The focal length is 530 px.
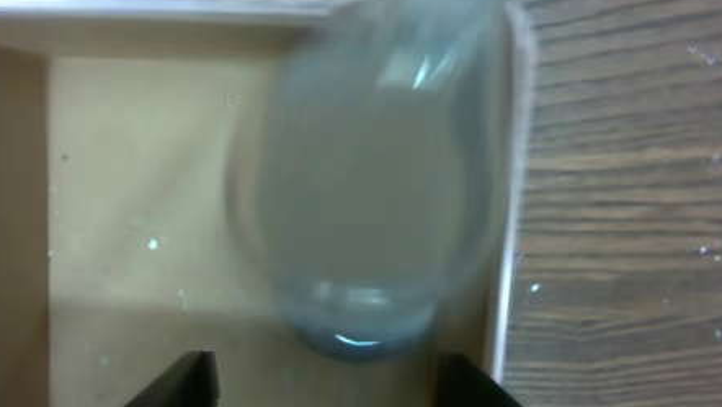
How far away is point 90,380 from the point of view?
247 mm

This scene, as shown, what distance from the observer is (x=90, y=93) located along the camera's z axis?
0.749ft

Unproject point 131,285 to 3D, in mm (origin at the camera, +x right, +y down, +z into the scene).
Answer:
(-108, 38, 241)

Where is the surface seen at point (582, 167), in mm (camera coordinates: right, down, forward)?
(93, -15, 232)

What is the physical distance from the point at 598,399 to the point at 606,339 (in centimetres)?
2.8

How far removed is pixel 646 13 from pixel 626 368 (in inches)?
5.96

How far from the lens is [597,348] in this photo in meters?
0.24

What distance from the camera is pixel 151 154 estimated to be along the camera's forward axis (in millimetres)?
232

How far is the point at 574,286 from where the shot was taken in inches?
9.42

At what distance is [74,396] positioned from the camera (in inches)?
9.77

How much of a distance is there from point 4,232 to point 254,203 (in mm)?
102

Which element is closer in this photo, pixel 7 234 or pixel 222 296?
pixel 7 234

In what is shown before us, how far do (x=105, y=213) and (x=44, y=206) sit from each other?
0.03 metres

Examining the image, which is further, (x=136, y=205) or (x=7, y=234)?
(x=136, y=205)

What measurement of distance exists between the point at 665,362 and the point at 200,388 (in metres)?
0.22

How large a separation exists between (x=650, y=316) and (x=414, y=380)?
10.6cm

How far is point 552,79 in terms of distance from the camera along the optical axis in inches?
8.93

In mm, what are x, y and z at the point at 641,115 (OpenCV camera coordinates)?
(116, -37, 229)

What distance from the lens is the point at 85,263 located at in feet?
0.78

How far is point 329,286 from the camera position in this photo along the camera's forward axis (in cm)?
23.7
